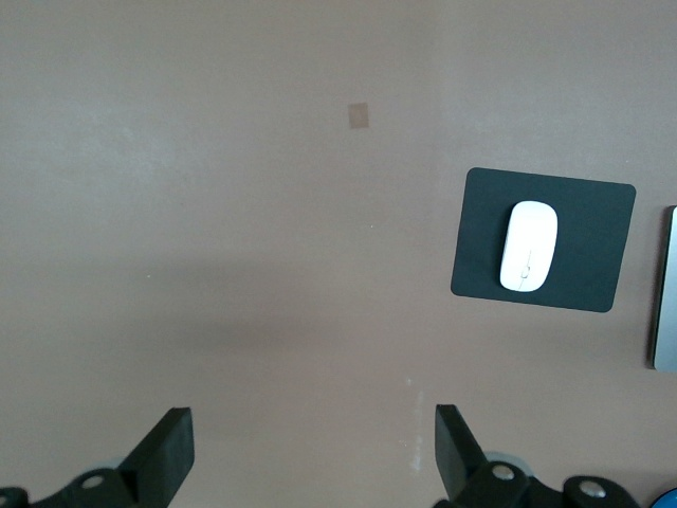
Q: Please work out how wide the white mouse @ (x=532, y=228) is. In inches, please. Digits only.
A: 2.3
